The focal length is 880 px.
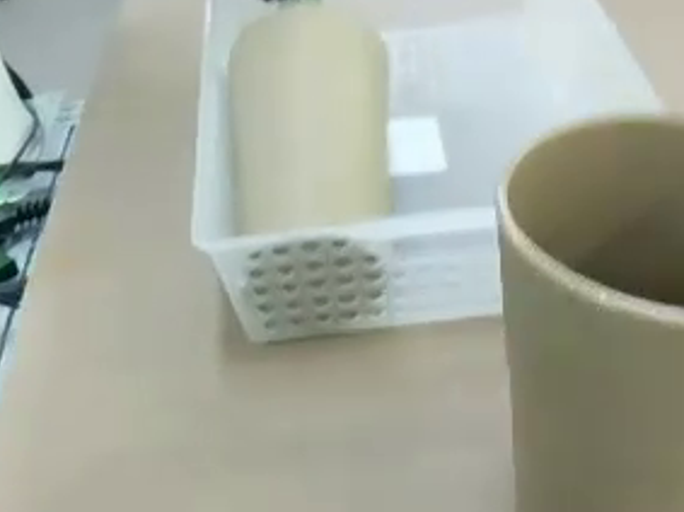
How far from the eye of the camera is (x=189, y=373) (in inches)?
15.40

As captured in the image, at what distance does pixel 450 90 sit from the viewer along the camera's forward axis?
59.1 centimetres

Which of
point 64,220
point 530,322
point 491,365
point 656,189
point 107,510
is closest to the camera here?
point 530,322

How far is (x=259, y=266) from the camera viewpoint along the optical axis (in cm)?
35.5

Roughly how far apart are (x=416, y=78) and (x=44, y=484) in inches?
15.29

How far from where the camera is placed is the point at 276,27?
1.421 ft

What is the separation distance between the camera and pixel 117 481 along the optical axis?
342 mm

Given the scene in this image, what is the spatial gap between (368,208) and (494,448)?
4.64 inches

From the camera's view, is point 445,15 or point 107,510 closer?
point 107,510

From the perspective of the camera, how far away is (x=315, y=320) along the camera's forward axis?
0.389 m

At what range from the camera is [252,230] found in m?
0.375

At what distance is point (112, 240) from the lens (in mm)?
487

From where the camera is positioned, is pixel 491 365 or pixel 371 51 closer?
pixel 491 365

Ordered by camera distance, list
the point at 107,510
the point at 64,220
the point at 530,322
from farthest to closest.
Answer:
the point at 64,220 > the point at 107,510 > the point at 530,322

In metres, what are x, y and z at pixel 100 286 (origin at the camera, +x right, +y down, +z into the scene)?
(-0.128, 0.014, 0.452)

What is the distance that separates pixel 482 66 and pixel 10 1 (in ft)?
11.556

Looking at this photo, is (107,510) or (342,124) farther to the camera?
(342,124)

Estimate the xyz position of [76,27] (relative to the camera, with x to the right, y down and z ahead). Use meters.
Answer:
(-0.992, -0.891, 3.158)

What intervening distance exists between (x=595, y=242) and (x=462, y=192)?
0.258 m

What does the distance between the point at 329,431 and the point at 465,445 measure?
5.6 cm

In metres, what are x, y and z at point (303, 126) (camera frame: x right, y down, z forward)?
(-0.017, -0.059, 0.395)

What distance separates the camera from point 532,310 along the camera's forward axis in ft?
0.604

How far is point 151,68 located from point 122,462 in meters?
0.412
